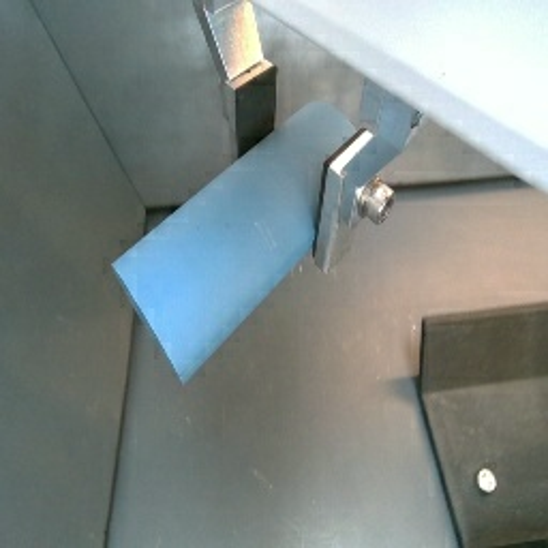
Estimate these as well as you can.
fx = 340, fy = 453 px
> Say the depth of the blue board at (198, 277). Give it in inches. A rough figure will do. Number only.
5
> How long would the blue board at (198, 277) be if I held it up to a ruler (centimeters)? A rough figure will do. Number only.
11
